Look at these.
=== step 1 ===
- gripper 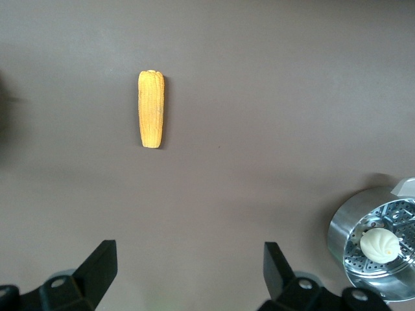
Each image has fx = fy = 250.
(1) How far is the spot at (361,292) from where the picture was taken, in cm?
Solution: Roughly 9.6 centimeters
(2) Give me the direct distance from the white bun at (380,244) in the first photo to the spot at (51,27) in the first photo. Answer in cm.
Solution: Roughly 84.0 centimeters
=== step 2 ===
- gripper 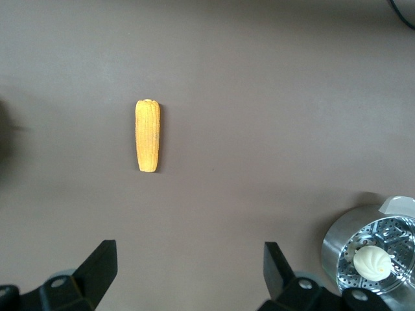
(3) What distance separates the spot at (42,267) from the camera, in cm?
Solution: Roughly 60.9 centimeters
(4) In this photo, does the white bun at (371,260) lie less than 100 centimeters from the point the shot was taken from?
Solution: Yes
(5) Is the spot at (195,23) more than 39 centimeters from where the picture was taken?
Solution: Yes
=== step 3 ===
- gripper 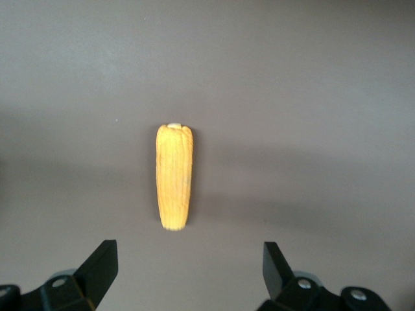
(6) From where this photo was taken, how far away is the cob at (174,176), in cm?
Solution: Roughly 34.7 centimeters
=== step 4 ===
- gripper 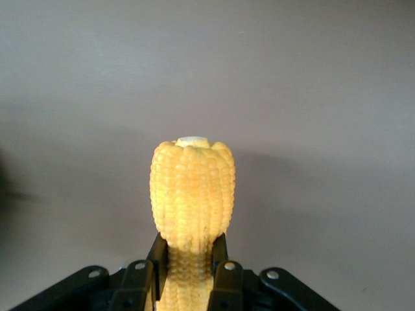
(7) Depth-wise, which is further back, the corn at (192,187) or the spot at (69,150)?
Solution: The spot at (69,150)
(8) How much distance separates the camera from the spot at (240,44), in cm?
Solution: Roughly 26.9 centimeters
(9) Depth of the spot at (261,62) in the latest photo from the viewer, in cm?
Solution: Roughly 27.2 centimeters
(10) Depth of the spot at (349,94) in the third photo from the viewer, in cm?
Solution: Roughly 36.2 centimeters
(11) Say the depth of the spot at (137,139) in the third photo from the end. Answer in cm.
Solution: Roughly 53.4 centimeters
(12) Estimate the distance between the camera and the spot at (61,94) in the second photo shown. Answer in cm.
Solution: Roughly 55.4 centimeters
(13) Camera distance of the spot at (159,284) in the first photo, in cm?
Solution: Roughly 62.5 centimeters
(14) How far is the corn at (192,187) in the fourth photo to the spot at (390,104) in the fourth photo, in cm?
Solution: Roughly 26.2 centimeters
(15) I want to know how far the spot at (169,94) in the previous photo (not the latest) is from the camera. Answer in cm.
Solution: Roughly 36.4 centimeters
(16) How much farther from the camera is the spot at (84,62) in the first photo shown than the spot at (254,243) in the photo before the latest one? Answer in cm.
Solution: 10.6 centimeters
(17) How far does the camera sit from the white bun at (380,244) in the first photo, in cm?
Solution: Roughly 55.4 centimeters
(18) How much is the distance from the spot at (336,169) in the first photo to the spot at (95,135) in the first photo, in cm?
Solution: Roughly 54.1 centimeters
